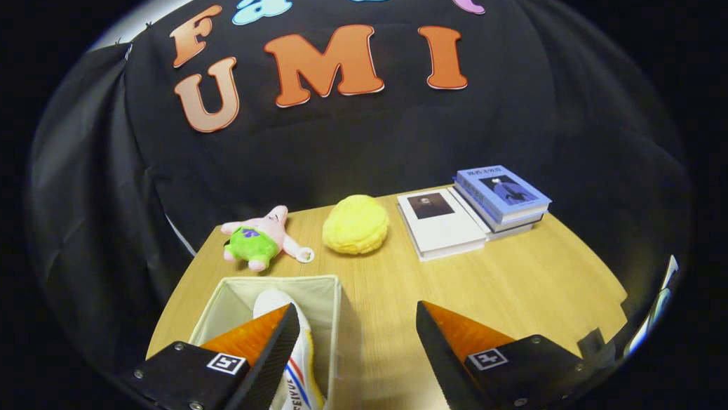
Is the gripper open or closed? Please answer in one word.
Open

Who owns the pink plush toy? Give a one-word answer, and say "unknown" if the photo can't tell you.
Unknown

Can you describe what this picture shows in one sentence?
A gripper with two black and orange jaws is over a wooden table holding a pink plush toy, a fluffy yellow object, some books and an open beige box, with colourful letters on a black cloth behind.

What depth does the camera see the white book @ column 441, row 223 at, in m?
0.538 metres

